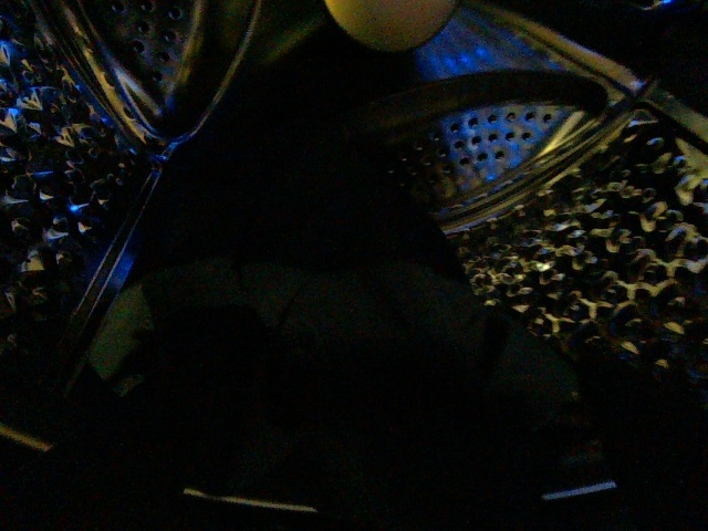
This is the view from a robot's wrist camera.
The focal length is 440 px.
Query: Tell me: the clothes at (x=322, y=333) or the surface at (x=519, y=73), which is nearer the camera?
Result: the clothes at (x=322, y=333)
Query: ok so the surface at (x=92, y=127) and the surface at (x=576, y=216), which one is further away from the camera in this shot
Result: the surface at (x=576, y=216)
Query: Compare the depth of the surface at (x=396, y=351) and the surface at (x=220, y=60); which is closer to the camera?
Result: the surface at (x=396, y=351)
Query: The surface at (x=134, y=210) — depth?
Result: about 34.4 cm
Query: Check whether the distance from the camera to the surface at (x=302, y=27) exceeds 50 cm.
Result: no
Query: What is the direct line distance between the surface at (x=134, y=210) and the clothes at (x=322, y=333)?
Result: about 21.5 cm
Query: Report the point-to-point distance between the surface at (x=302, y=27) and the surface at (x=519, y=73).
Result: about 19.5 cm
